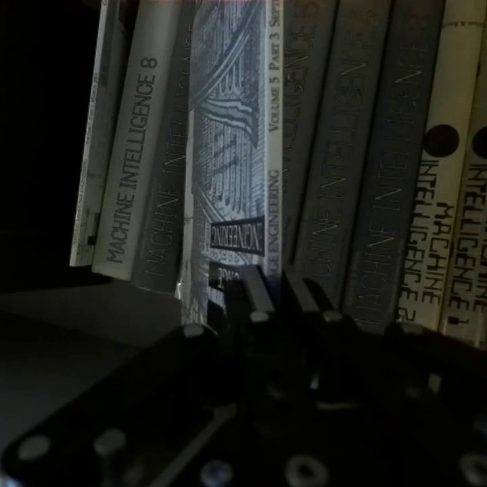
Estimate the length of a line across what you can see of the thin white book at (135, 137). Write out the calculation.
Real size ≈ 3.8 cm
Edges: (114, 134), (156, 141)
Apparent size = sqrt((156 - 114)^2 + (141 - 134)^2) = 43 px
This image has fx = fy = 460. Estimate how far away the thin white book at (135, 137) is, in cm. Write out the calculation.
Depth = focal length * real size / apparent size = 460 * 3.8 / 43 = 40.7 cm
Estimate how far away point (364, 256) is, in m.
0.346
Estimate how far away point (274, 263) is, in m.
0.157
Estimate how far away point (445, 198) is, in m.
0.330
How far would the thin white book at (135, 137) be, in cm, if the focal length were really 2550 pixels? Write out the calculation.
Depth = focal length * real size / apparent size = 2550 * 3.8 / 43 = 225.3 cm
